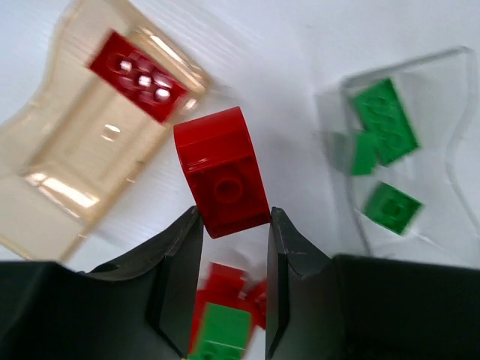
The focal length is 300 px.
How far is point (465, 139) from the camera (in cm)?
25.3
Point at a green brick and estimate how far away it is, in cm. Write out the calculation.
Location: (391, 208)
Endpoints: (370, 197), (411, 220)
Span in pixels = sqrt((411 - 370)**2 + (220 - 197)**2) = 47 px
True span ~ 3.7 cm
Distance = focal length * true span / span in pixels = 300 * 3.7 / 47 = 23.6 cm
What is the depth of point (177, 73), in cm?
22.4
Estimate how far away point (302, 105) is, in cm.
23.7
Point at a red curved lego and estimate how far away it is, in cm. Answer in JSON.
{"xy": [214, 145], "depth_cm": 12.7}
